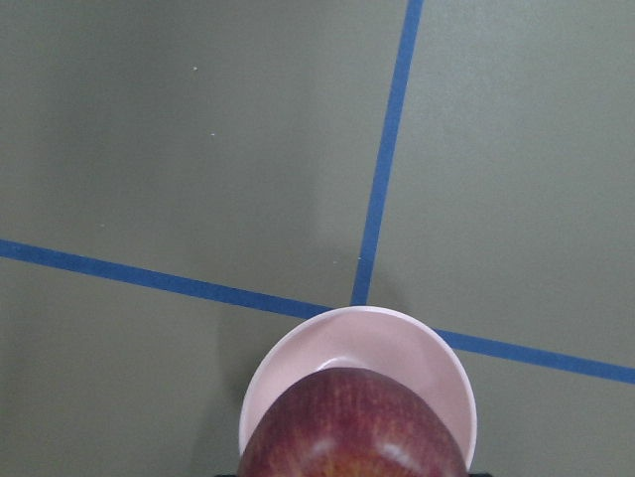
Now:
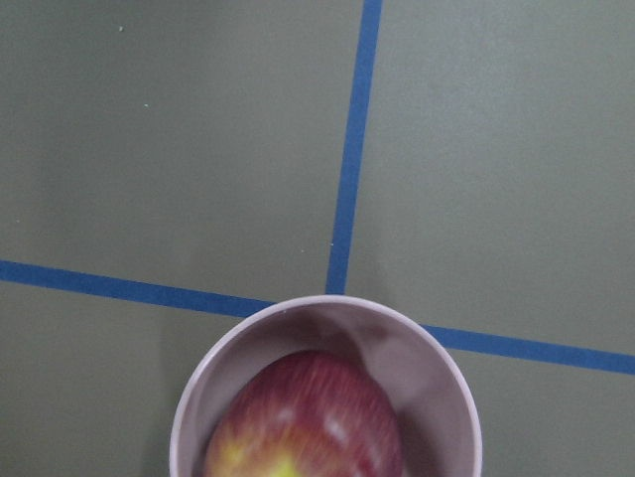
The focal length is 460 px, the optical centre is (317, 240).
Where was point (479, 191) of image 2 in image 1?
[482, 220]
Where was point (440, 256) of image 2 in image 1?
[446, 272]
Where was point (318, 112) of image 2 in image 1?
[354, 147]
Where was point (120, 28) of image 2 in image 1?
[191, 64]
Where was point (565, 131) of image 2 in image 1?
[555, 174]
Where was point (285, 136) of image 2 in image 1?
[325, 165]
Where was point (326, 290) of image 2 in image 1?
[353, 295]
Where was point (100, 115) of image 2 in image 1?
[172, 139]
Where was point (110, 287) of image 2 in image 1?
[176, 284]
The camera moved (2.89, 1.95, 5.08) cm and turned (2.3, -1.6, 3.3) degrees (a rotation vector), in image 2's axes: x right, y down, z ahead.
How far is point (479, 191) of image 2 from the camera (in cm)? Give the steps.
In image 1: (482, 220)
Lens distortion: small
Corrected for the turn = (482, 220) rotated by (-2.3, 1.6, -3.3) degrees = (495, 228)
Parallax in y = 228 - 191 = 37 px
Pixels from centre = 228 - 240 = -12 px
Depth = (focal length * move down - pixels from centre * move ahead) / parallax = (460 * 1.95 - (-12) * 5.08) / 37 = (897 - (-60.96)) / 37 = 957.96 / 37 = 25.9 cm
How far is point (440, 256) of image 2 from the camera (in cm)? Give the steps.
In image 1: (446, 272)
Lens distortion: small
Corrected for the turn = (446, 272) rotated by (-2.3, 1.6, -3.3) degrees = (463, 283)
Parallax in y = 283 - 256 = 27 px
Pixels from centre = 283 - 240 = 43 px
Depth = (focal length * move down - pixels from centre * move ahead) / parallax = (460 * 1.95 - 43 * 5.08) / 27 = (897 - 218.44) / 27 = 678.56 / 27 = 25.1 cm
